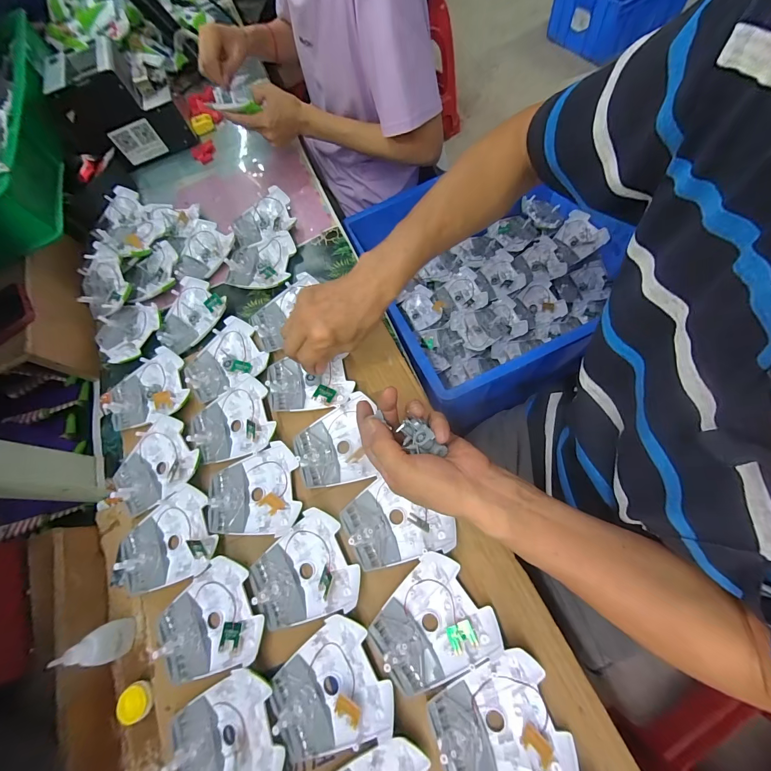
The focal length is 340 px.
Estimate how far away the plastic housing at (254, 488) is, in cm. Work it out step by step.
Endpoints: (276, 441), (276, 536)
True size: about 10.9 cm
Apparent size = 536 - 441 = 95 px
Distance from the camera = focal length * true size / apparent size = 340 * 10.9 / 95 = 39.0 cm
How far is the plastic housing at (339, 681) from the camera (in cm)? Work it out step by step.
Endpoints: (326, 619), (367, 742)
True size: about 12.1 cm
Apparent size = sqrt((367 - 326)^2 + (742 - 619)^2) = 130 px
Distance from the camera = focal length * true size / apparent size = 340 * 12.1 / 130 = 31.6 cm
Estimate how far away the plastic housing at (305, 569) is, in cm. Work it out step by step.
Endpoints: (306, 509), (306, 622)
True size: about 11.9 cm
Apparent size = 622 - 509 = 113 px
Distance from the camera = focal length * true size / apparent size = 340 * 11.9 / 113 = 35.8 cm
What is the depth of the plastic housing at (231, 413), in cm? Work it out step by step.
Endpoints: (193, 447), (265, 386)
True size: about 11.7 cm
Apparent size = sqrt((265 - 193)^2 + (447 - 386)^2) = 94 px
Distance from the camera = focal length * true size / apparent size = 340 * 11.7 / 94 = 42.3 cm
